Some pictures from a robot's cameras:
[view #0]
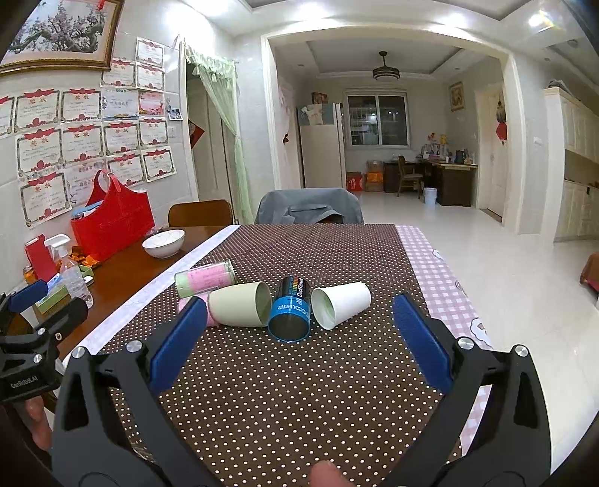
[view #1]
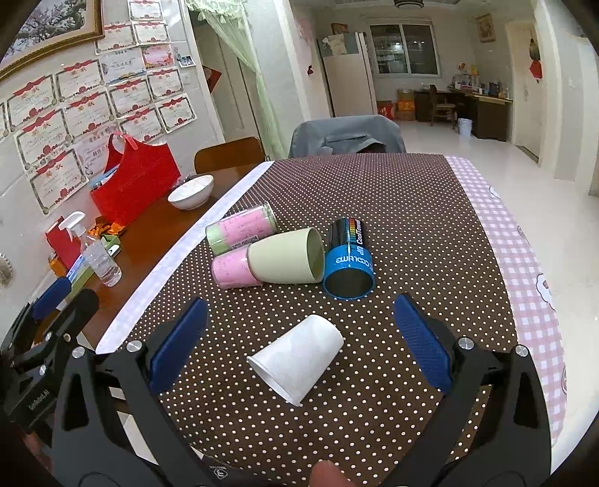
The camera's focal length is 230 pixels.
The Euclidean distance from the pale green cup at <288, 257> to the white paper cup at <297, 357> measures 137 millimeters.
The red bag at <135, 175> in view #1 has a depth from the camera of 738 millimeters.
